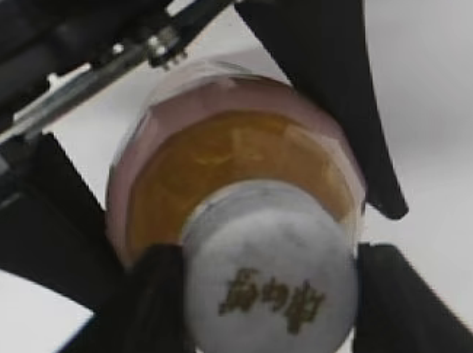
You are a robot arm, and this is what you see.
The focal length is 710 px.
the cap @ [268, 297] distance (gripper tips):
6 mm
